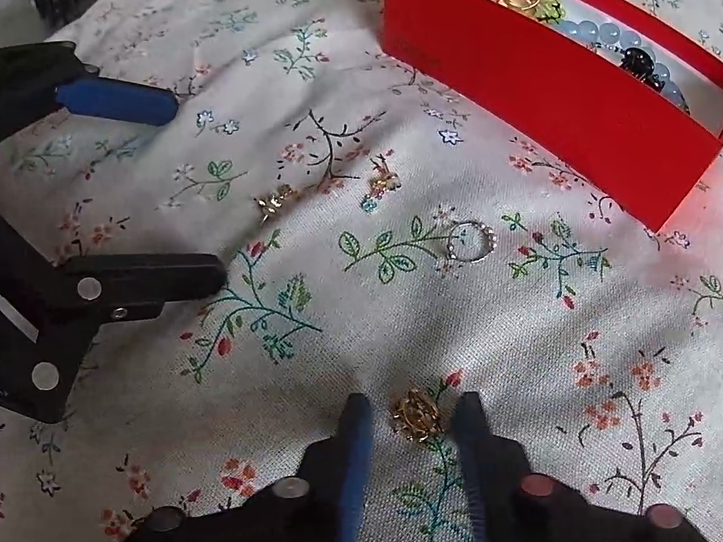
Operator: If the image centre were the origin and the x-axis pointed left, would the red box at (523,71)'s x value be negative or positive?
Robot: negative
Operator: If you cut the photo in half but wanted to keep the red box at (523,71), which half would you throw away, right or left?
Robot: left
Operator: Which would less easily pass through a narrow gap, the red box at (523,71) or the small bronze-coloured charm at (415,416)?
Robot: the red box
